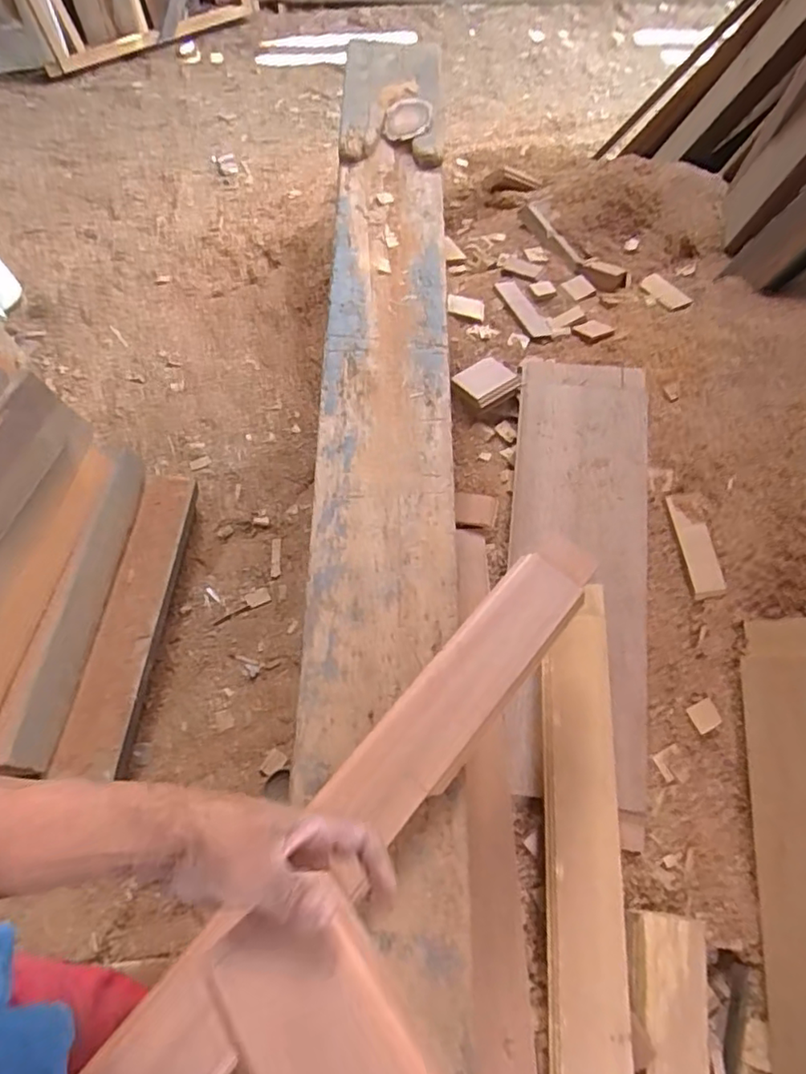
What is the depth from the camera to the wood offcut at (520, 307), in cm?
118.3
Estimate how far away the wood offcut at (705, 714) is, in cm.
83.6
